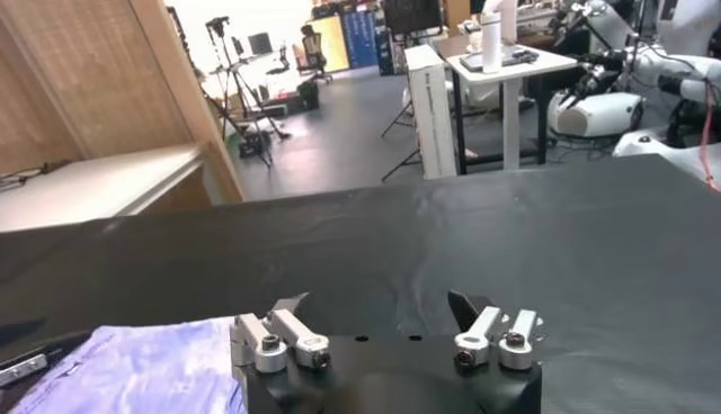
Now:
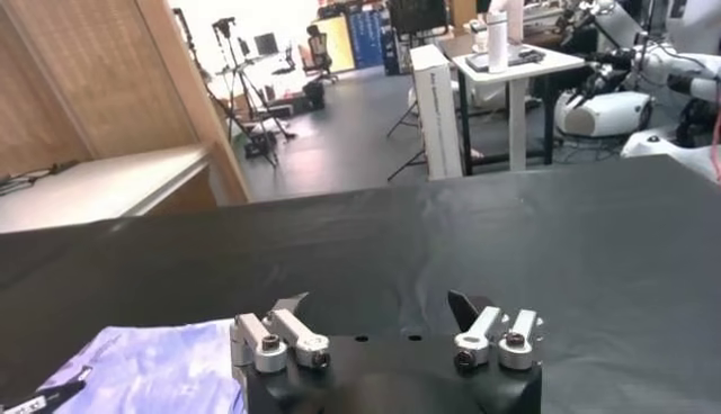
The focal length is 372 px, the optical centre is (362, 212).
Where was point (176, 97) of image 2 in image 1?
[169, 96]
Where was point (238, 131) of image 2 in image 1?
[232, 130]
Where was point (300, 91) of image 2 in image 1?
[294, 91]
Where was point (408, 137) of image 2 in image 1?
[402, 137]
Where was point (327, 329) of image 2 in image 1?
[326, 328]
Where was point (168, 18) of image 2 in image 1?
[162, 17]
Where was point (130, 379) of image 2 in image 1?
[125, 377]
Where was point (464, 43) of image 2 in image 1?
[458, 43]
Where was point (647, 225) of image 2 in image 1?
[639, 223]
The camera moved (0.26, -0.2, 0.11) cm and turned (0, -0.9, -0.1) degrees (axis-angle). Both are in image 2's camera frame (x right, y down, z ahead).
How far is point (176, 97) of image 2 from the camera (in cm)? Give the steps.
Match in image 1: (169, 96)
Lens distortion: small
With the camera's turn undone = (169, 96) rotated by (0, 0.9, 0.1) degrees = (177, 97)
Disparity in x = 177 - 176 = 1 px, too small to triangulate
Depth ≈ 153.0 cm
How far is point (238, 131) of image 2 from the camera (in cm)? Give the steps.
Match in image 1: (232, 130)
Lens distortion: small
With the camera's turn undone = (232, 130) rotated by (0, 0.9, 0.1) degrees = (239, 130)
Disparity in x = 239 - 238 = 1 px, too small to triangulate
Depth ≈ 434.3 cm
